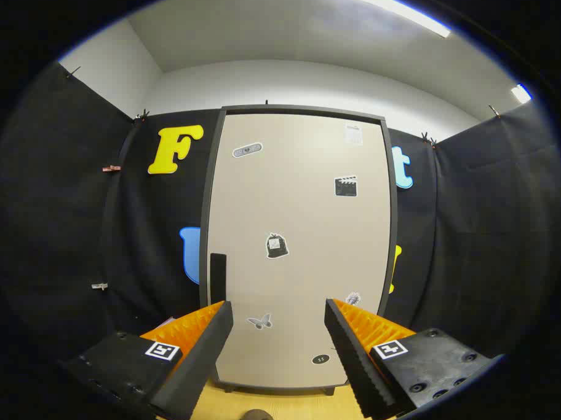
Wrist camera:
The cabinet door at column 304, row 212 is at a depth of 34.6 centimeters.
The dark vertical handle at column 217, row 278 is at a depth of 32.6 centimeters.
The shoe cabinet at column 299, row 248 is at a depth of 33.8 centimeters.
